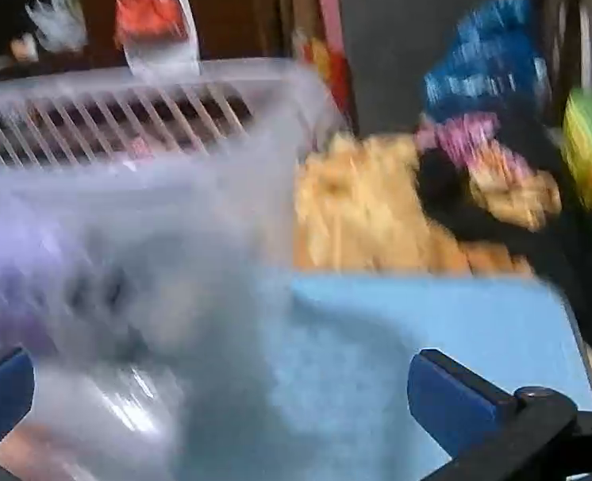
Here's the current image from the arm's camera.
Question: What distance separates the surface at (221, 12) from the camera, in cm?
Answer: It's roughly 227.5 cm from the lens.

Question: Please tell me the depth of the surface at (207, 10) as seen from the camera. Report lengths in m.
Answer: Estimated at 2.282 m.

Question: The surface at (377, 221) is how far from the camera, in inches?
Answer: Estimated at 32.9 in.

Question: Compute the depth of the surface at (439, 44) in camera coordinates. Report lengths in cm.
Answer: About 250.6 cm.

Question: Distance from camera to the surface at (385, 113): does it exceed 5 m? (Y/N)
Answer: N

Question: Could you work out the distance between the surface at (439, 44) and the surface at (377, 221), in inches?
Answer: 76.6 in

